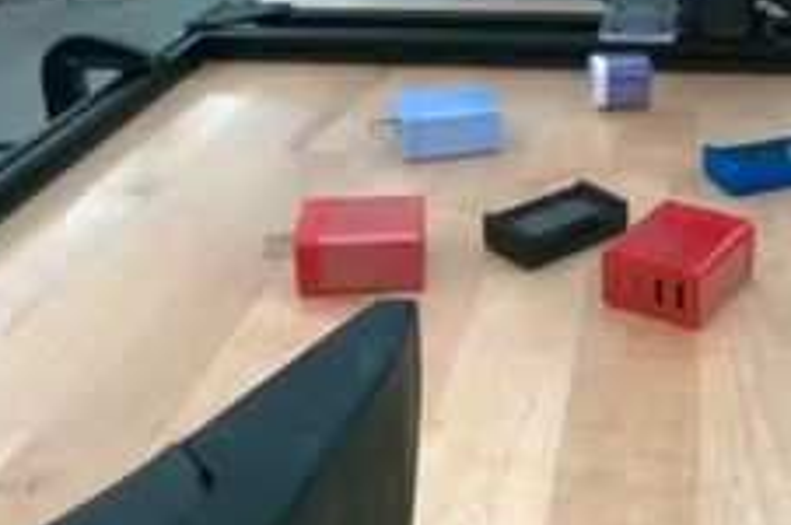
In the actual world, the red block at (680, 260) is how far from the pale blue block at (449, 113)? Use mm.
It comes to 209mm.
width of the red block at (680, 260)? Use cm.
I'd estimate 5.8cm.
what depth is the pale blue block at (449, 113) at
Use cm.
About 63.1cm from the camera.
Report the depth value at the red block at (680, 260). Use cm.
Looks like 46.1cm.
